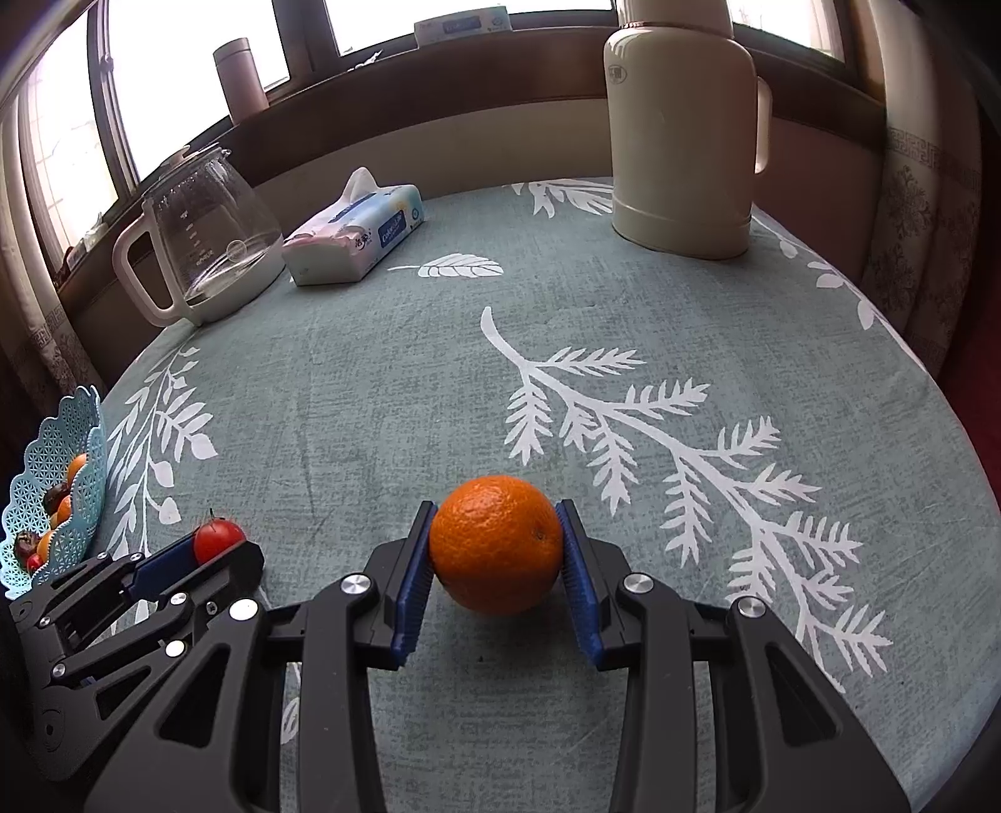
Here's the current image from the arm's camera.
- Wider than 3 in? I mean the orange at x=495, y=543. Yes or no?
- no
